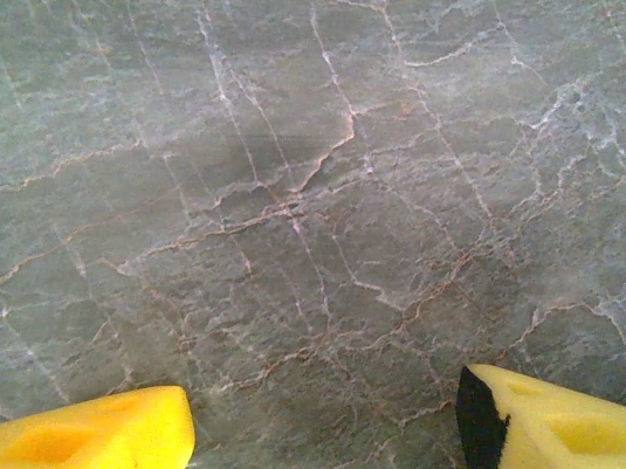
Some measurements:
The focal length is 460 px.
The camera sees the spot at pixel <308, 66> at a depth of 0.090 m.
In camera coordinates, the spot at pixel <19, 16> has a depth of 0.083 m.
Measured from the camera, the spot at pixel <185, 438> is 0.096 m away.
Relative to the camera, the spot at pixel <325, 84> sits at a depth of 0.091 m.
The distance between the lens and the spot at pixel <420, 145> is 0.094 m.
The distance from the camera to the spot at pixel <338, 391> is 0.098 m.
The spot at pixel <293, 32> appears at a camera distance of 0.089 m.
